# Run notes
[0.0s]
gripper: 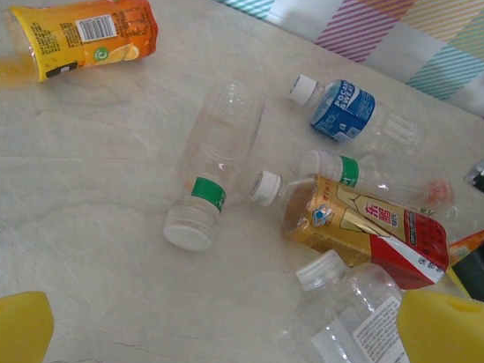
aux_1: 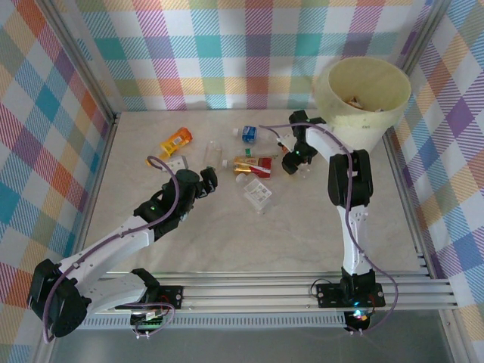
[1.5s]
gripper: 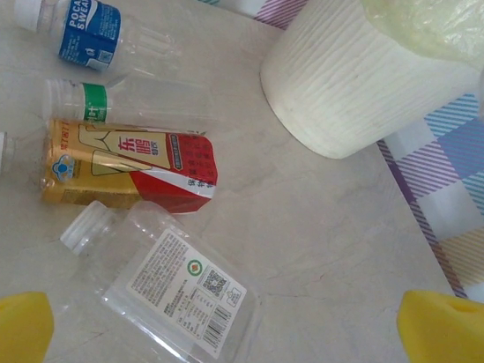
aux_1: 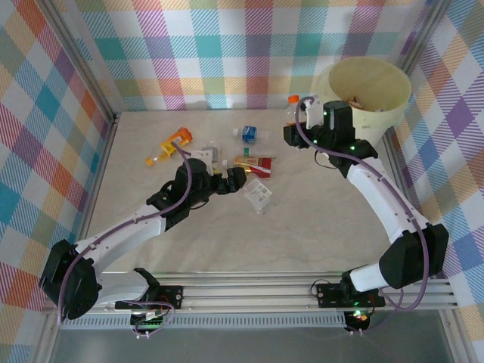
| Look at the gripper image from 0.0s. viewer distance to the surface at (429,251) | 31.0 cm |
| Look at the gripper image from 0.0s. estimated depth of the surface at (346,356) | 24.9 cm |
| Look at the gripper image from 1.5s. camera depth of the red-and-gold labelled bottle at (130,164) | 25.9 cm |
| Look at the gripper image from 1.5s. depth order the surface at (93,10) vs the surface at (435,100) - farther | the surface at (435,100) |
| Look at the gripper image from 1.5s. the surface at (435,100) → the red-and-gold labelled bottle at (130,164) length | 38.3 cm |
